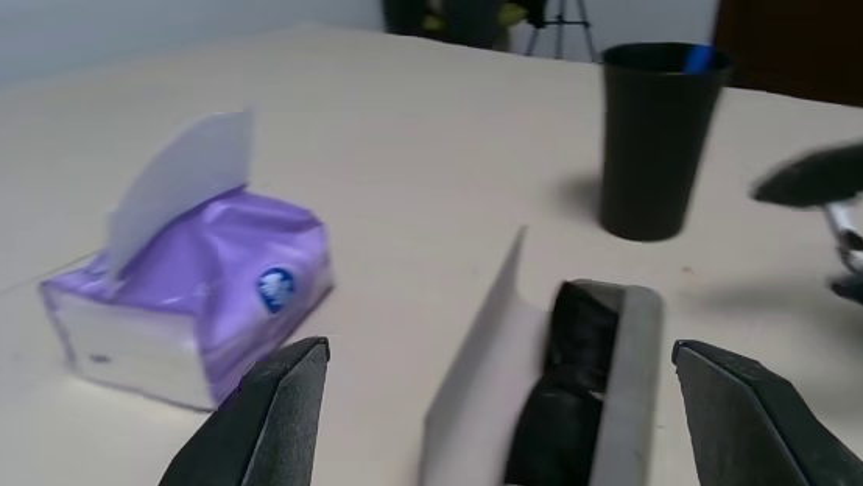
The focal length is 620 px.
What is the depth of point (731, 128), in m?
0.587
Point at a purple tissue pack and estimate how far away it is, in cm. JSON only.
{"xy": [209, 271], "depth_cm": 29.3}
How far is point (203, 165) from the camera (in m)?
0.302
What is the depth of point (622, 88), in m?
0.361
